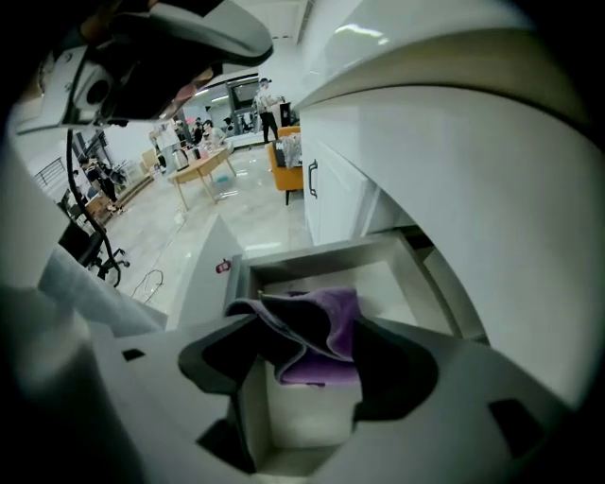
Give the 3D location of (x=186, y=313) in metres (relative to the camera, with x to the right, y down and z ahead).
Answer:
(-0.084, 0.050, 0.079)

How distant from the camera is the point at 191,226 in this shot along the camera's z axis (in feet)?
4.085

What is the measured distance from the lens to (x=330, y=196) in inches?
11.93

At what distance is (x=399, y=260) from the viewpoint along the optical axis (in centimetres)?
17.7

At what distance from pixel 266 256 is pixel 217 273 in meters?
0.067

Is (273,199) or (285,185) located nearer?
(285,185)

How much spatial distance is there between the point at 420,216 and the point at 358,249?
104 millimetres

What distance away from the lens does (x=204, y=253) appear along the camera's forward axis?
11.6 centimetres

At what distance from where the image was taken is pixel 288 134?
1985mm

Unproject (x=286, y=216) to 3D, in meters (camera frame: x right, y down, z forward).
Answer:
(-0.144, -0.224, 1.152)

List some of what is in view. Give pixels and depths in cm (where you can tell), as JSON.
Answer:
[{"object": "drawer", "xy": [312, 254], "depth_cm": 17.7}, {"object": "purple cloth", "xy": [331, 322]}]

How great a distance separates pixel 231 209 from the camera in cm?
134.1

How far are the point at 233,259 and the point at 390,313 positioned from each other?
214mm

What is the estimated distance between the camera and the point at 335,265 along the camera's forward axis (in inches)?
7.95

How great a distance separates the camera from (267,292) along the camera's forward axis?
21.1cm

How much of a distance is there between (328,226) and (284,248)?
61.5 centimetres

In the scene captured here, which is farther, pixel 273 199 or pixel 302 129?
pixel 273 199

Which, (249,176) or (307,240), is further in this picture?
(249,176)
